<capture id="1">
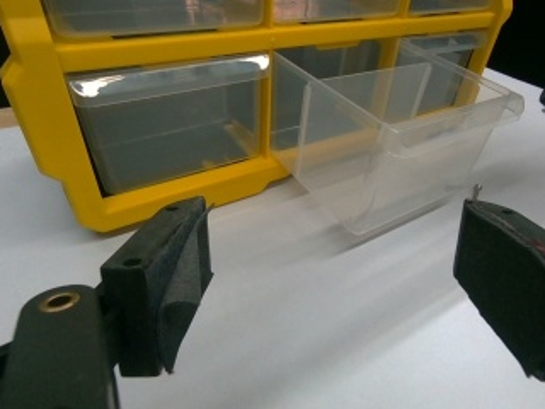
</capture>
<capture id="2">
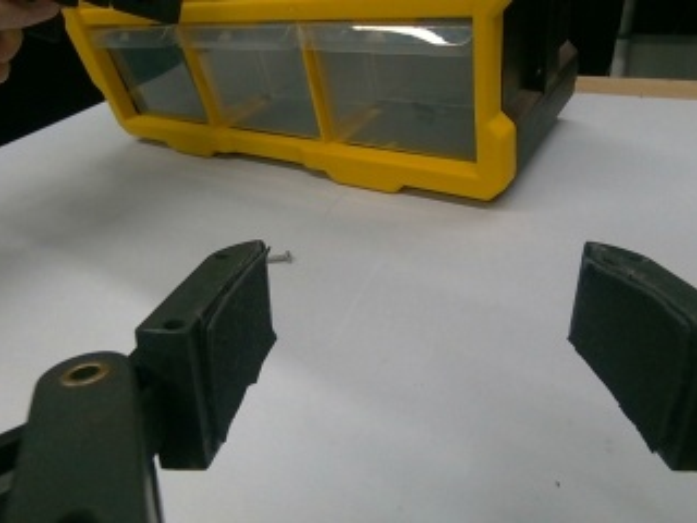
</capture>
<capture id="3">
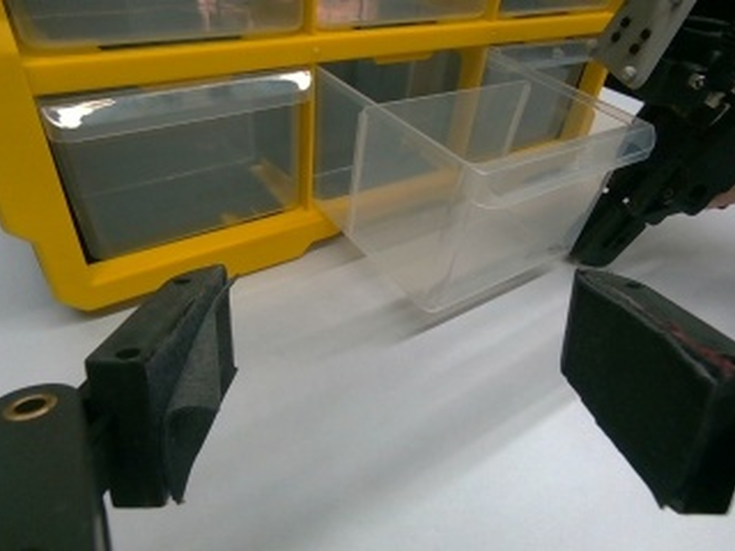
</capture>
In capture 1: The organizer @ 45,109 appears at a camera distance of 18.8 centimetres.
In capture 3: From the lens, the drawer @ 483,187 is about 18.3 centimetres away.
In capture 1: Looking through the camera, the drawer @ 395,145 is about 17.8 centimetres away.
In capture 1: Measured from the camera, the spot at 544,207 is 30.1 centimetres away.
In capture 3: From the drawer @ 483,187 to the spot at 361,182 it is 7.8 centimetres.
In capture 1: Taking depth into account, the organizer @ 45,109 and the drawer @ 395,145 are 17.3 centimetres apart.
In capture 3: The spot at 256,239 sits 26.7 centimetres from the camera.
